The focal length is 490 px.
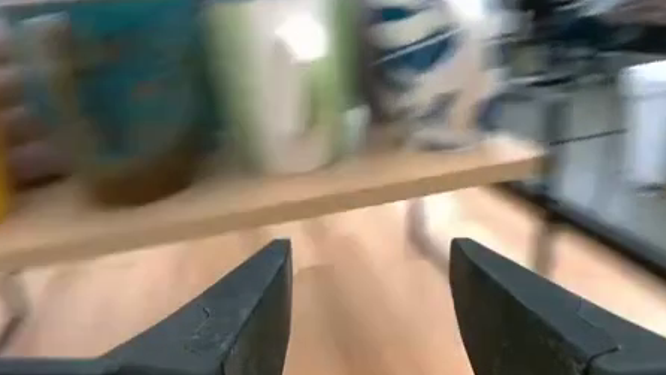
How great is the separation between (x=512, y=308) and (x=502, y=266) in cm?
1.3

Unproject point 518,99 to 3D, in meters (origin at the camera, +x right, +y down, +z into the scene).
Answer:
(1.652, -0.785, 4.265)

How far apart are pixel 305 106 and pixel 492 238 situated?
33.2 cm

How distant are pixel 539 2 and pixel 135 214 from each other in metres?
4.89

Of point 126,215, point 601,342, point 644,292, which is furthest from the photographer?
point 644,292

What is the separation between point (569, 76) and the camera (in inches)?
176.94

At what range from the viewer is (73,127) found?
8.99 inches

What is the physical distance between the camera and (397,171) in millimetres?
290

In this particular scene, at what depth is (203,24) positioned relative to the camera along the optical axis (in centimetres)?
26.7

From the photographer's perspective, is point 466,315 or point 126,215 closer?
point 466,315

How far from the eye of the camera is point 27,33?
0.689 ft

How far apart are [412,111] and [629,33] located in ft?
15.79

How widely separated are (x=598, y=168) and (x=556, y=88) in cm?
191.4

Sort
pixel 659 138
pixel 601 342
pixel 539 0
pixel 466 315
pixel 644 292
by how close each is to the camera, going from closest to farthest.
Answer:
1. pixel 601 342
2. pixel 466 315
3. pixel 644 292
4. pixel 659 138
5. pixel 539 0

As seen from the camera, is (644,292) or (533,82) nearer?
(644,292)

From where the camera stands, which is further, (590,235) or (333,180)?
(590,235)

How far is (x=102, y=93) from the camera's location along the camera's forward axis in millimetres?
233

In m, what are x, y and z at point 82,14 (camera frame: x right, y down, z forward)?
(-0.116, -0.080, 0.219)

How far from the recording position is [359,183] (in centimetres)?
27.9

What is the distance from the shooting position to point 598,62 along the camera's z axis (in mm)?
4360

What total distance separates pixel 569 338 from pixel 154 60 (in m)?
0.23

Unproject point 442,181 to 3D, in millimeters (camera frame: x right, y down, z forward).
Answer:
(64, -4, 282)

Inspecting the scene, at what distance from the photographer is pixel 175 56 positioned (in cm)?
25.3
